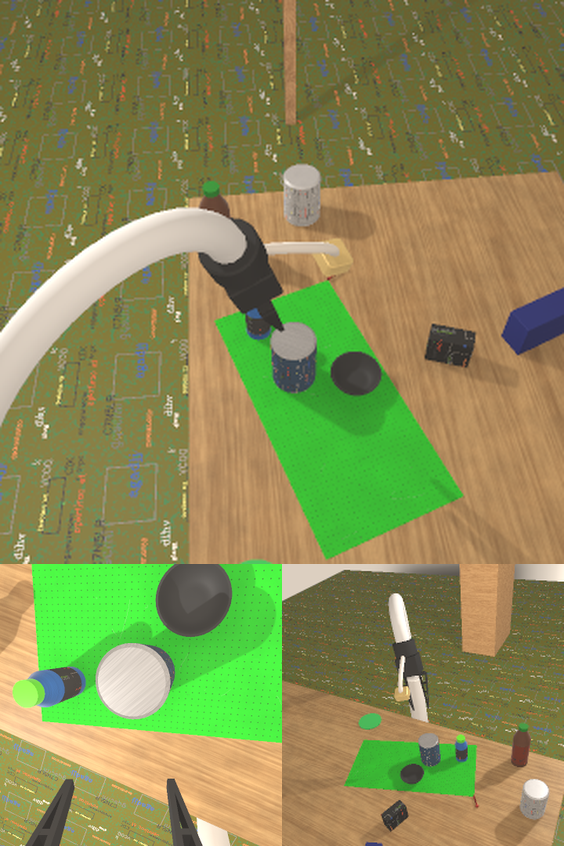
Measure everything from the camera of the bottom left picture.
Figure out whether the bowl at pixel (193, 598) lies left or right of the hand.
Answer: Aligning the TCP with the bowl at pixel (193, 598) requires a shift to the right.
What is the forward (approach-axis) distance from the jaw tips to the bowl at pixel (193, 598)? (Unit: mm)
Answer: The axial distance from the jaws to the bowl at pixel (193, 598) is 234 mm.
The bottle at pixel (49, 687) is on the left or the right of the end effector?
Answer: In this image, the bottle at pixel (49, 687) sits on the gripper's left.
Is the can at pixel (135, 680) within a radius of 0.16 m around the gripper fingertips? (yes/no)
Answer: yes
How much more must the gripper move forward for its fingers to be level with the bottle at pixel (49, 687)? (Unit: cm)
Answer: The bottle at pixel (49, 687) lies ahead of the gripper tips, along the gripper axis, by 15.3 cm.
